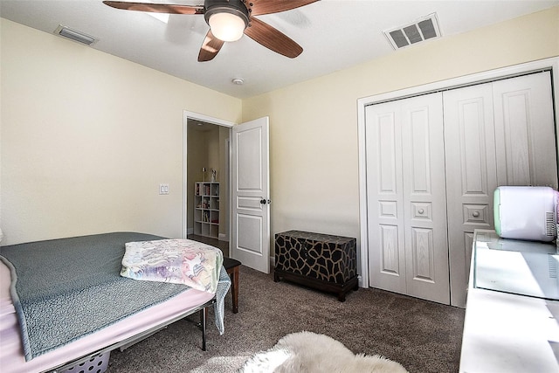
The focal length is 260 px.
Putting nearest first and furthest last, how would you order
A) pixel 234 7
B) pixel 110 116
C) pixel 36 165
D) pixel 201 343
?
pixel 234 7, pixel 201 343, pixel 36 165, pixel 110 116

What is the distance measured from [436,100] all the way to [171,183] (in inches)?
120

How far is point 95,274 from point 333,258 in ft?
6.54

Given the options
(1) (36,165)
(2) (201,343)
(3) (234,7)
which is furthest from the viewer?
(1) (36,165)

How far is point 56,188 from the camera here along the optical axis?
2.38 m

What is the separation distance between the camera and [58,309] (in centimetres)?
109

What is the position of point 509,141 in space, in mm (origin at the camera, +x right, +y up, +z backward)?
(1925, 380, -2176)

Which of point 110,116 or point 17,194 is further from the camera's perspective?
point 110,116

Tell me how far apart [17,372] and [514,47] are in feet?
12.1

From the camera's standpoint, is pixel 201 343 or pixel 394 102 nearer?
pixel 201 343

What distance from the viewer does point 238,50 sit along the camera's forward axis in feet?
8.71

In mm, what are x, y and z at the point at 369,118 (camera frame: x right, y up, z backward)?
(1003, 764, -2916)

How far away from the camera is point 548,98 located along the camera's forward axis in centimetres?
204

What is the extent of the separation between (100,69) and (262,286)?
9.38 ft

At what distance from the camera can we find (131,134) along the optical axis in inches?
114

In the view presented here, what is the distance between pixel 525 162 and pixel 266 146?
2.58 metres

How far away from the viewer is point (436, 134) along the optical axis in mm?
2510

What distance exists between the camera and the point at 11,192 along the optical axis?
2.16 meters

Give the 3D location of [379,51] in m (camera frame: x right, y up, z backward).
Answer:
(1.03, 1.39, -2.67)

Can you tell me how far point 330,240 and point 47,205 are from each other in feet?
8.83

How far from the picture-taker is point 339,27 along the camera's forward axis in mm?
2271

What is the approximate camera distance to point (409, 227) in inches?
105
